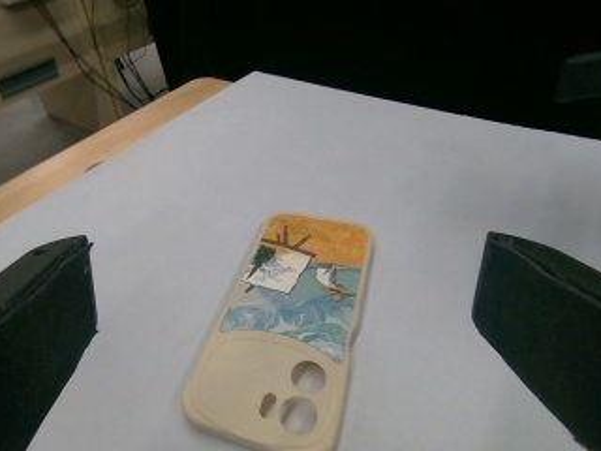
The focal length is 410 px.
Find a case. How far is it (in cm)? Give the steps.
Location: (293, 318)
Edges: (220, 319), (351, 345)
Apparent size = √((351 - 220)² + (345 - 319)²) = 134 px
Actual size ≈ 7.7 cm
Depth = focal length · actual size / apparent size = 410 · 7.7 / 134 = 23.6 cm
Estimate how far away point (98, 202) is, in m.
0.366
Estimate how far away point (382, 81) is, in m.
1.041
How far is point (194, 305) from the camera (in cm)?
27.1
